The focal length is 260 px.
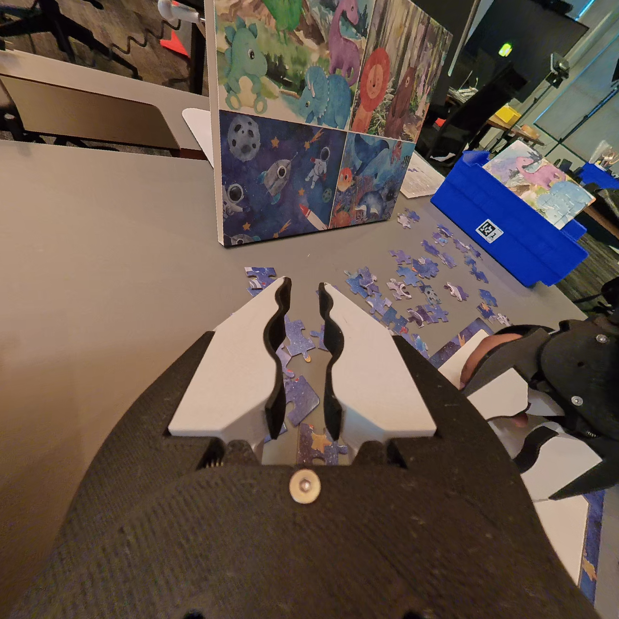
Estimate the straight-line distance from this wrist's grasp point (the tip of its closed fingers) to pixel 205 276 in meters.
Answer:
0.124

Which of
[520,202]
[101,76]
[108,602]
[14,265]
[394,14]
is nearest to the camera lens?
[108,602]

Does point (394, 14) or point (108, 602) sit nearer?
point (108, 602)

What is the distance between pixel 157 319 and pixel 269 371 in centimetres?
15.5

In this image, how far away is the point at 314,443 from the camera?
0.625 feet

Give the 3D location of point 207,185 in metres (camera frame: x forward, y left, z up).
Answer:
(0.304, 0.120, 0.146)

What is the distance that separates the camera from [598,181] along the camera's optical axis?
5.698ft

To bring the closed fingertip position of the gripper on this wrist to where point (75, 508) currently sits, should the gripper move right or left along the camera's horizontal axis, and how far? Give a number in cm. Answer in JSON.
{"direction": "left", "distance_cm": 4.6}

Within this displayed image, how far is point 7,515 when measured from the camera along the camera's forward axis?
0.119 m

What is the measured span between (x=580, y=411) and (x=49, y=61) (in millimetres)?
623

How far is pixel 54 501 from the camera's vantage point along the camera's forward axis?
0.127 metres

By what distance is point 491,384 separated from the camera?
0.593 ft

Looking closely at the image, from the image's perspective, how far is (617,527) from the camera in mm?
260

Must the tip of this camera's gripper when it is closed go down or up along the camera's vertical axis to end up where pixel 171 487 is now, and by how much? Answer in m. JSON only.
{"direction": "down", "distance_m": 0.049}

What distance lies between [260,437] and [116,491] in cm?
3.2

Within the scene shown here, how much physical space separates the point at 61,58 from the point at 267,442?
7.835ft

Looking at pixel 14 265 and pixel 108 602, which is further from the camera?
pixel 14 265

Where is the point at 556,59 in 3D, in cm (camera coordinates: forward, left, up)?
(262.4, -249.7, 252.9)

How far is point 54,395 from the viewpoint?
5.84 inches

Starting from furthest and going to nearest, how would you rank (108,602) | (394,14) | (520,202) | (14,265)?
(520,202) → (394,14) → (14,265) → (108,602)

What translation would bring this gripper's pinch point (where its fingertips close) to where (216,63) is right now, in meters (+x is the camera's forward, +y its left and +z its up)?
(0.025, 0.063, 0.154)

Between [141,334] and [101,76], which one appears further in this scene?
[101,76]

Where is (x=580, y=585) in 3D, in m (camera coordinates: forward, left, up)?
(0.211, -0.220, -0.224)

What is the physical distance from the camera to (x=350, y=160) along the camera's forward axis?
30.9 cm

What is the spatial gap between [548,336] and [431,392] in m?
0.166

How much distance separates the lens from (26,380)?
0.147 metres

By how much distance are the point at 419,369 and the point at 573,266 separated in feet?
1.890
